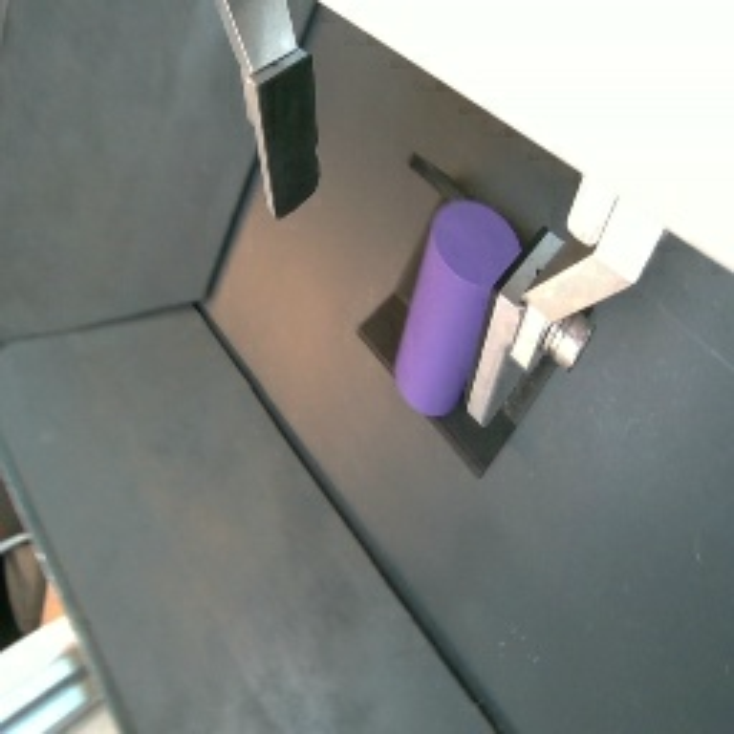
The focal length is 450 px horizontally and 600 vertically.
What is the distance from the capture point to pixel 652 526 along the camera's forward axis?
0.282m

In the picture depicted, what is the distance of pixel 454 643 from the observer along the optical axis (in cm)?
35.8

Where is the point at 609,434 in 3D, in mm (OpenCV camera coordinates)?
(163, 33, 290)

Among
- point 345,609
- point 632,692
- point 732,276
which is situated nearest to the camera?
point 732,276

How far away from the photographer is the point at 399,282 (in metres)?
0.349

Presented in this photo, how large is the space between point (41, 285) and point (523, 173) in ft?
1.480

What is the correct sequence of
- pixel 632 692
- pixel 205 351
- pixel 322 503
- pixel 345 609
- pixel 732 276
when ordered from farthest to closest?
pixel 205 351, pixel 322 503, pixel 345 609, pixel 632 692, pixel 732 276

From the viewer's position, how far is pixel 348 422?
391 millimetres

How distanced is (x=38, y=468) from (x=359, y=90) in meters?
0.381

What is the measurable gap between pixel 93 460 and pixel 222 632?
173mm

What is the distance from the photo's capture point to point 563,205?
0.292 metres

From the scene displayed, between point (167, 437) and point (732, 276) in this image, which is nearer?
point (732, 276)

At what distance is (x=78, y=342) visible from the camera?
1.491 ft

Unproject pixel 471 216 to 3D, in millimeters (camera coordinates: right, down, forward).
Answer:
(62, -63, 247)

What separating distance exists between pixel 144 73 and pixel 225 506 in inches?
11.25

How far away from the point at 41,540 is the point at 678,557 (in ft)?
1.597

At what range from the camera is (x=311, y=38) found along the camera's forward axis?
14.87 inches

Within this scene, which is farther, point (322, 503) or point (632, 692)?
point (322, 503)

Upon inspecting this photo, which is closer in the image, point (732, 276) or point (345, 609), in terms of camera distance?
point (732, 276)

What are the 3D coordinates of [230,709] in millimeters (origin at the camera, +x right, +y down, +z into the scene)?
(-98, 197, 340)

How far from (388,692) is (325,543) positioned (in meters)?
0.100

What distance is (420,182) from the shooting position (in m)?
0.340

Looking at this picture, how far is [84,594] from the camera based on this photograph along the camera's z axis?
0.368 m
